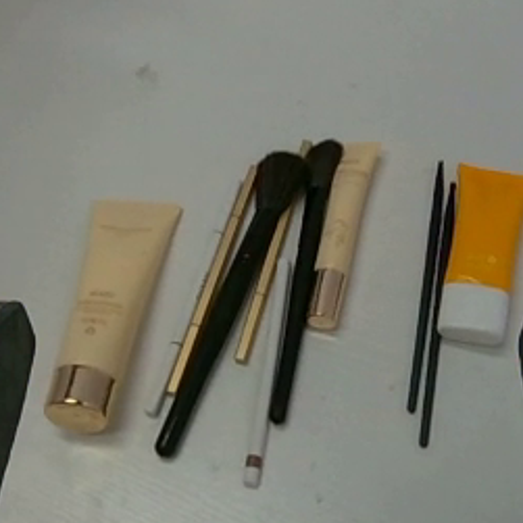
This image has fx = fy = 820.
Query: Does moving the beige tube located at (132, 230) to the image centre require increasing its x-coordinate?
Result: yes
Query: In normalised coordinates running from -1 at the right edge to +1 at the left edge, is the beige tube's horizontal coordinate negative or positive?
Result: positive
